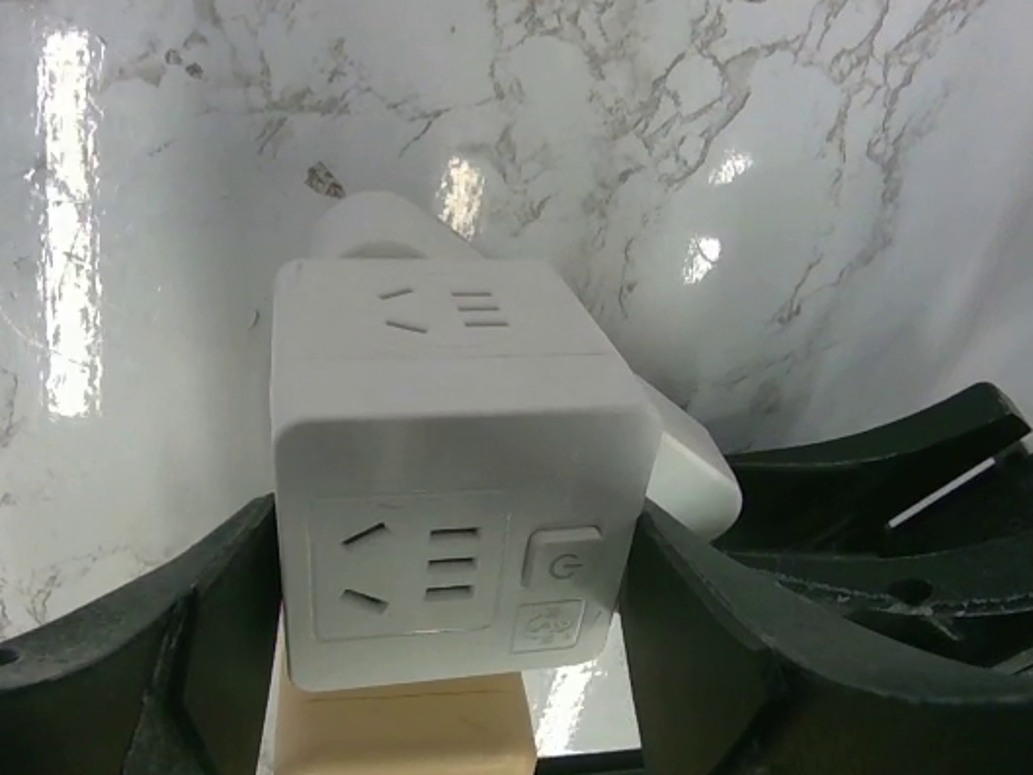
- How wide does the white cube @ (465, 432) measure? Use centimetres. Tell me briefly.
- The white cube @ (465, 432) is roughly 5.7 cm across.
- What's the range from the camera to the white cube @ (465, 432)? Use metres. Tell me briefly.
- The white cube @ (465, 432) sits 0.110 m from the camera.
